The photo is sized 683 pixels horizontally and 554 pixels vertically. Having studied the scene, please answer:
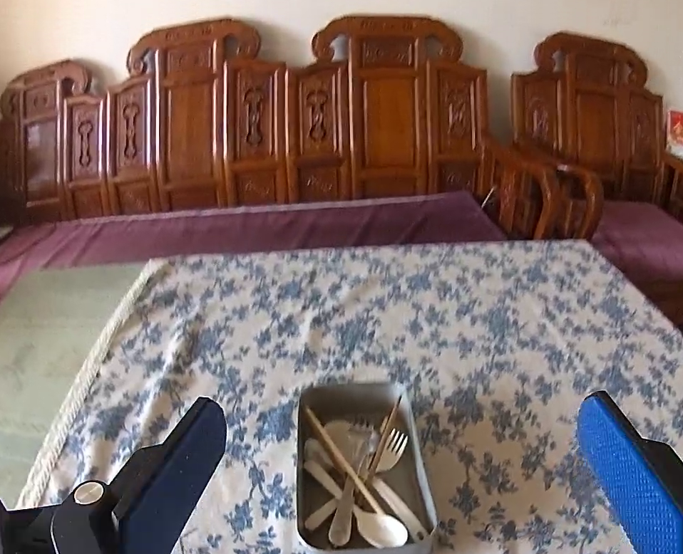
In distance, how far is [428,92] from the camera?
1.393 meters

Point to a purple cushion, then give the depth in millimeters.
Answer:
[260,226], 1326 millimeters

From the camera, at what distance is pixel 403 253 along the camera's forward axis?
34.93 inches

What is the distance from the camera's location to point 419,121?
1428 millimetres

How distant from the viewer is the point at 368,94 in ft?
4.618

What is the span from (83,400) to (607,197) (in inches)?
69.25

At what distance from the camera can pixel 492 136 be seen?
1.464 metres

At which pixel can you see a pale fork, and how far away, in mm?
(393,443), 454 mm

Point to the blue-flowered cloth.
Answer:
[475, 332]

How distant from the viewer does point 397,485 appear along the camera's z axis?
42.4cm

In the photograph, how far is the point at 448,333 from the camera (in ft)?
2.121

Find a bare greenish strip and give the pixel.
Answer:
(11,361)

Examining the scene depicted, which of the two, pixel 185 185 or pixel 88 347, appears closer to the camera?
pixel 88 347

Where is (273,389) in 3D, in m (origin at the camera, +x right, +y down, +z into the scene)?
(-0.092, 0.148, 0.562)

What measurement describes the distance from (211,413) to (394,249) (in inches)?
31.89

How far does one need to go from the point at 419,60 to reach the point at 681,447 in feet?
4.532

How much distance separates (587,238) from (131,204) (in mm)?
1526

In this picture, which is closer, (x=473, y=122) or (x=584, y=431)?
(x=584, y=431)

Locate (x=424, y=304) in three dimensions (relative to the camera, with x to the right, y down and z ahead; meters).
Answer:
(0.137, 0.046, 0.719)

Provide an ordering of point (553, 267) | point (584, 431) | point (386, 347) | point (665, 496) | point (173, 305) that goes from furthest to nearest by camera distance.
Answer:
1. point (553, 267)
2. point (173, 305)
3. point (386, 347)
4. point (584, 431)
5. point (665, 496)

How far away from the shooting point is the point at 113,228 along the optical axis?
1.397m
